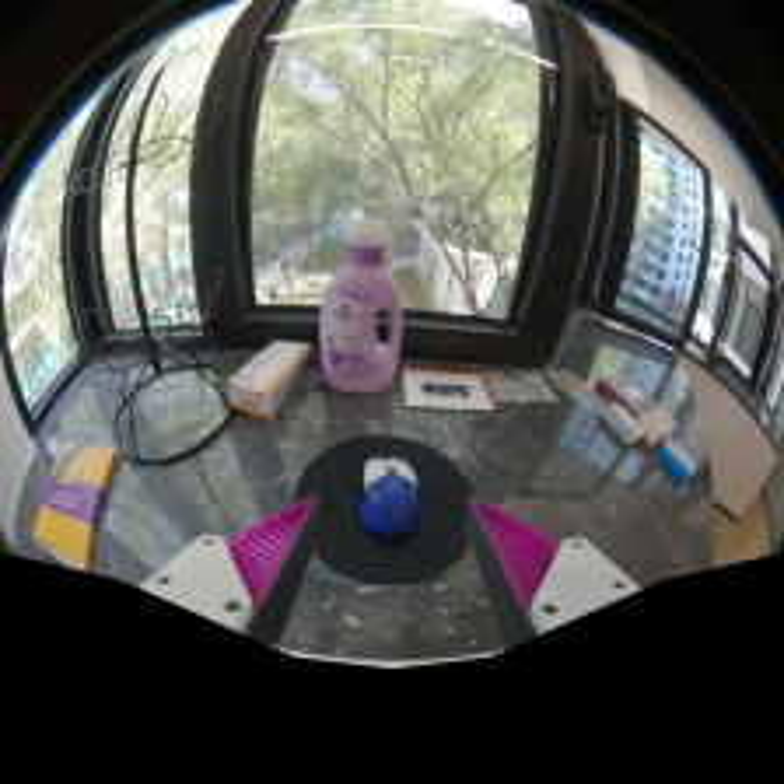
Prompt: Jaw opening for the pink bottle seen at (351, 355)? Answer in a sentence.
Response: For the pink bottle seen at (351, 355), the width is 11.5 cm.

